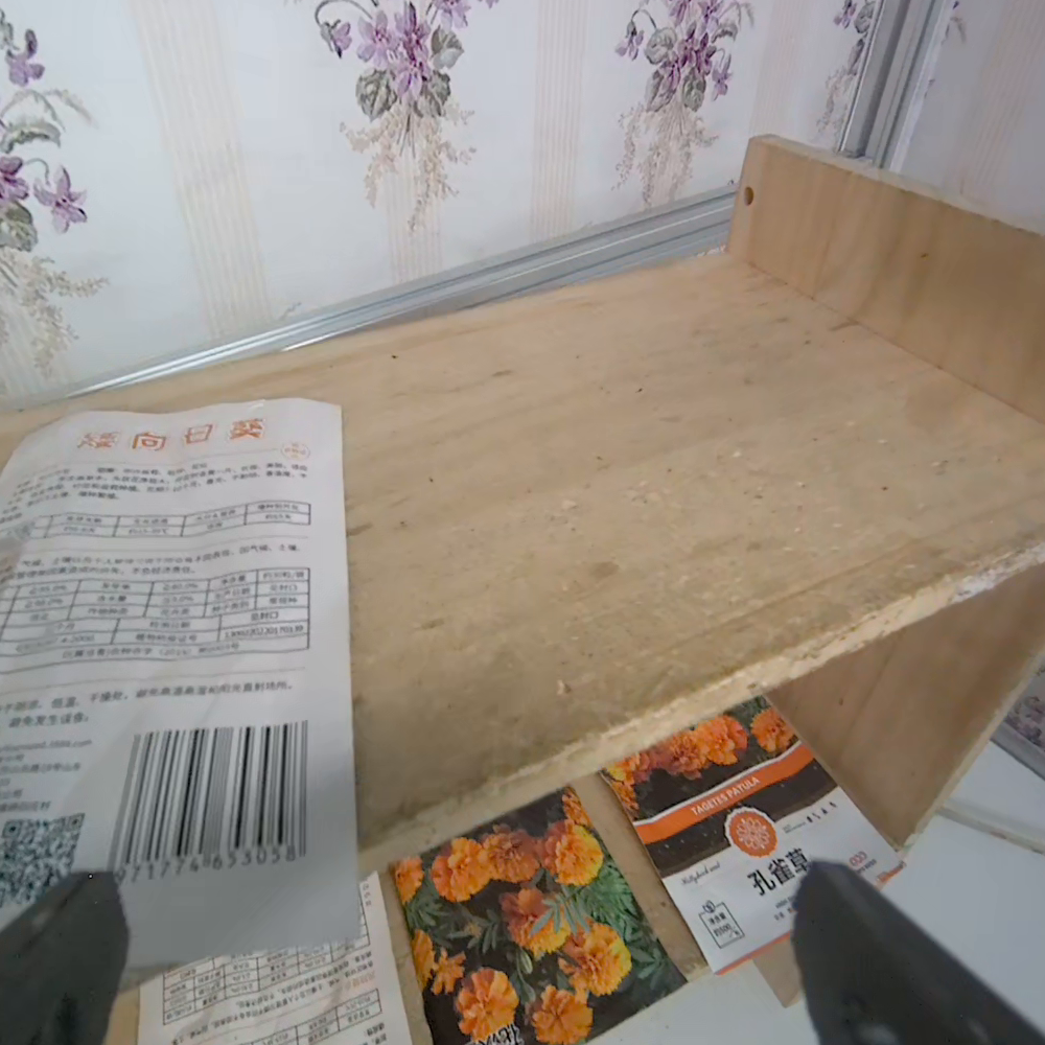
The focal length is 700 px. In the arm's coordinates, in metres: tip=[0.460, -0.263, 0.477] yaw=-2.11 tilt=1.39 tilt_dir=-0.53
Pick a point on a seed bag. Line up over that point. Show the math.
Seed bag: pixel (141, 645)
Spot straight below the gripper: (462, 1008)
Gap right in the image: about -0.078 m
Gap up in the image: about 0.071 m
Image right, in the arm's axes = (cos(yaw), sin(yaw)) = (cos(-2.11), sin(-2.11)) = (-0.513, -0.858)
Image up, in the arm's axes = (-sin(yaw), cos(yaw)) = (0.858, -0.513)
Move = gap right * image right + gap up * image up = -0.078 * (-0.513, -0.858) + 0.071 * (0.858, -0.513) = (0.101, 0.031) m
Target = tip + move = (0.460, -0.263) + (0.101, 0.031) = (0.561, -0.232) m
Length of the move = sqrt(0.101^2 + 0.031^2) = 0.106 m
Lined up to begin with (within 0.02 m)? 0.106 >= 0.02, so no
